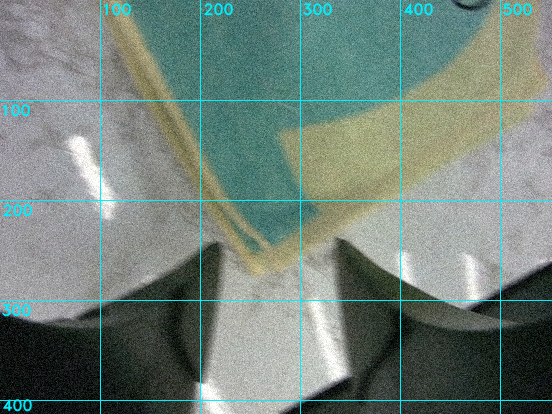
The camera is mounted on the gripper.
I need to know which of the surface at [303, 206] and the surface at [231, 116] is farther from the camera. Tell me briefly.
Probably the surface at [303, 206].
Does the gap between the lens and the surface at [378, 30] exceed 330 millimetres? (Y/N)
N
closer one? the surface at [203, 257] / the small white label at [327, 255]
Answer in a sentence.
It looks like the surface at [203, 257] is nearer.
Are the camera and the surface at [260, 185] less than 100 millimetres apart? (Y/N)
N
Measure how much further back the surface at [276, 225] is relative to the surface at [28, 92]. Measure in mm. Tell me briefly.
Roughly 47 millimetres.
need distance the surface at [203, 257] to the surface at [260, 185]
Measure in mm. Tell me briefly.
Around 79 millimetres, point to point.
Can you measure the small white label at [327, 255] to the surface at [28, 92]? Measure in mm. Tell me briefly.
Close to 185 millimetres.
